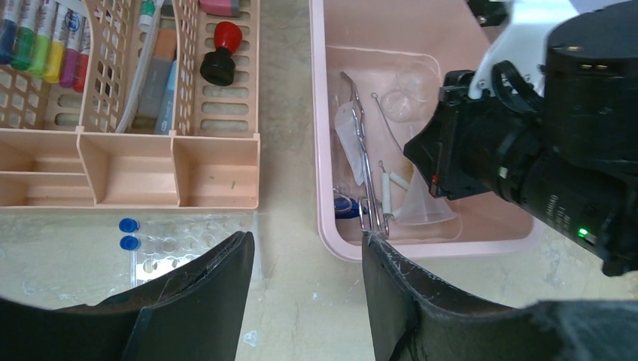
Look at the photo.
Suppose someone pokes the blue cap located at column 129, row 226 so it slides left in the picture; does it go toward the centre or away from the centre of the frame? Return JSON.
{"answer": "away from the centre"}
If you read the photo like a line of Hebrew text, does the blue cap located at column 129, row 226 come after or before the middle? Return JSON.
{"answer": "after"}
